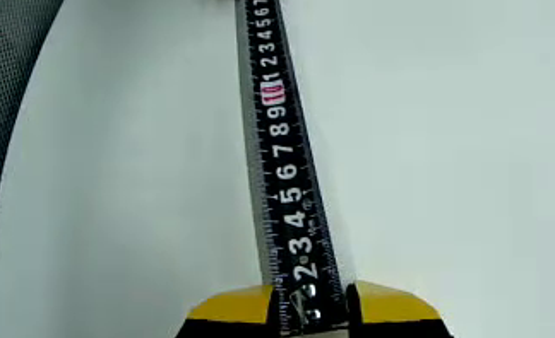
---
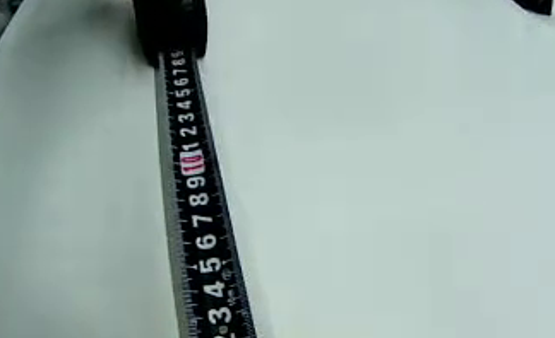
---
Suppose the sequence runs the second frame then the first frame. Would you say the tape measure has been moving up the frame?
yes

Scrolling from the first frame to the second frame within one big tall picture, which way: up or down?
up

